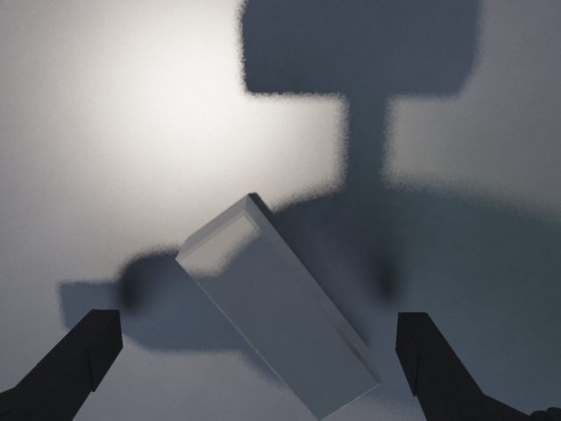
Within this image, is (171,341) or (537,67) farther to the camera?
(171,341)

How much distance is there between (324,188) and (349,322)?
0.05m

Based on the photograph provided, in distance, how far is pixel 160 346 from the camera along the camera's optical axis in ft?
0.51

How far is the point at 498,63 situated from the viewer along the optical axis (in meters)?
0.13

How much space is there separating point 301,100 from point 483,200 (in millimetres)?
66

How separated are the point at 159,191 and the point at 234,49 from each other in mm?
48

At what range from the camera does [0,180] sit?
13.9cm

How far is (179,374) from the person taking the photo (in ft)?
0.52

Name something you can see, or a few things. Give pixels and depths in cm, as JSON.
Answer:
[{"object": "block", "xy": [280, 309], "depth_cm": 13.2}]

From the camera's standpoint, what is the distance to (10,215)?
14.2 centimetres

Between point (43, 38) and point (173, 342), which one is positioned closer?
point (43, 38)

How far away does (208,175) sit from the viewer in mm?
140

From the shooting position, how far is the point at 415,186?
0.14m

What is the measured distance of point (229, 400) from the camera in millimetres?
162

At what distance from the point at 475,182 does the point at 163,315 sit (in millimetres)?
110

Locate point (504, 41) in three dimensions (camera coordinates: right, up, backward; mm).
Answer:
(64, 48, -130)

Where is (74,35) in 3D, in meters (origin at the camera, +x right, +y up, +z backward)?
(-0.058, 0.049, -0.128)
